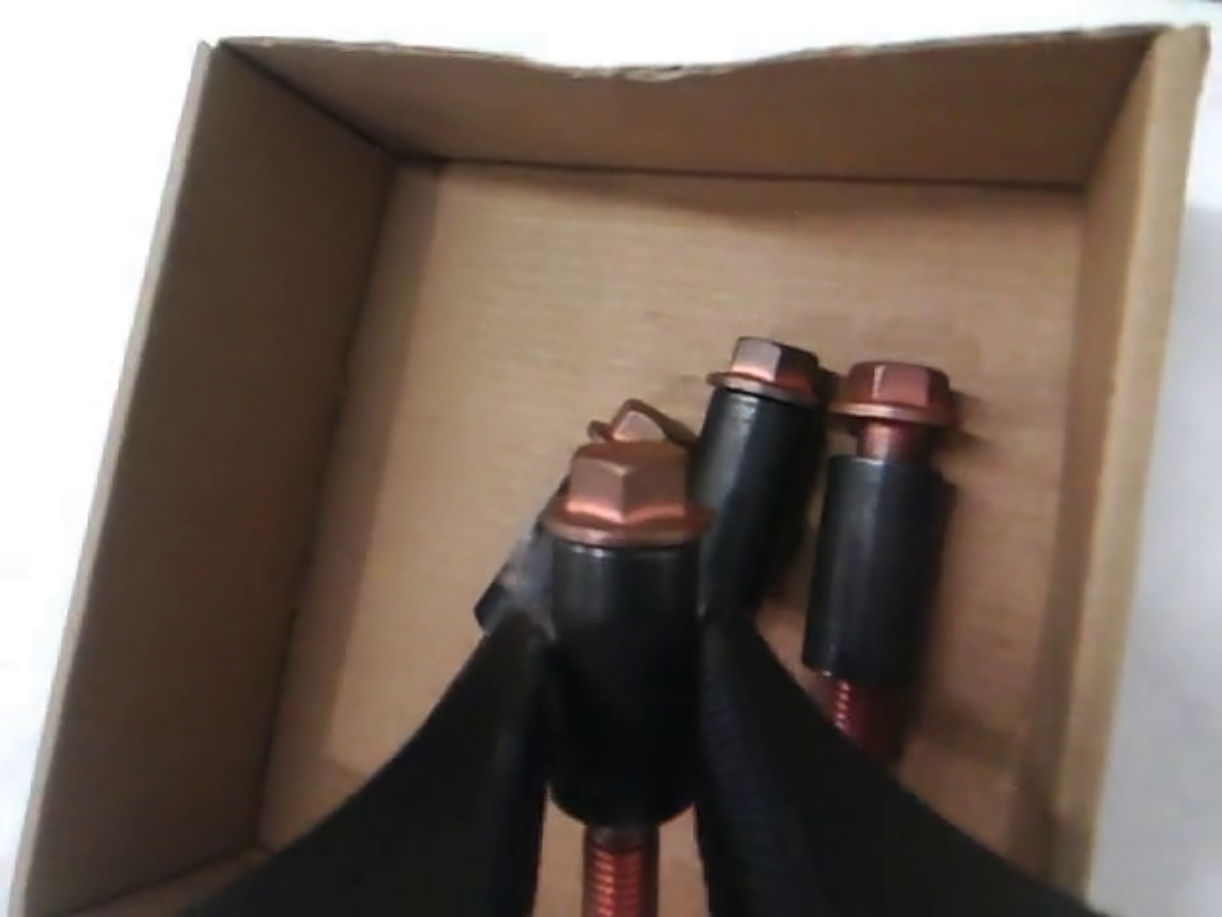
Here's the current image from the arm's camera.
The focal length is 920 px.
Q1. So which is further, the copper bolt @ (x=898, y=405) or the cardboard box?
A1. cardboard box

